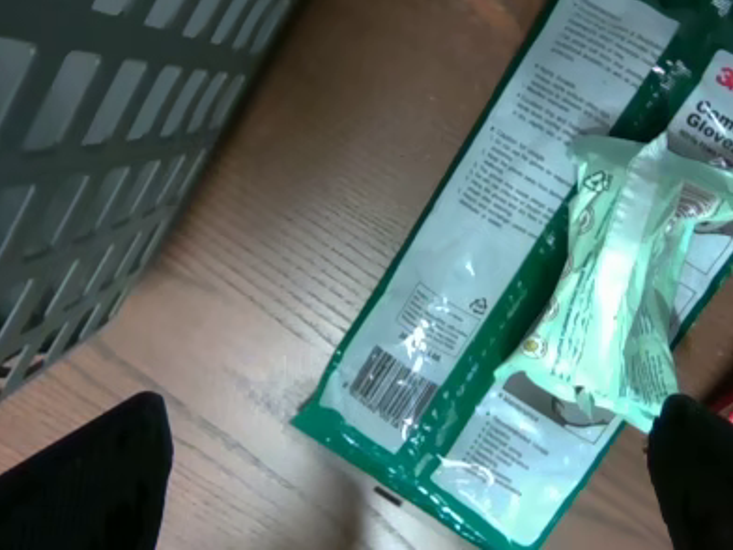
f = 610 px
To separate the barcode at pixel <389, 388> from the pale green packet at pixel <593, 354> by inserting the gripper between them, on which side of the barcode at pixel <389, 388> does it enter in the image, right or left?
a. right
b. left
a.
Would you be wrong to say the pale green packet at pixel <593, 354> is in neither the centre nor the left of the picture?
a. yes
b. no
b.
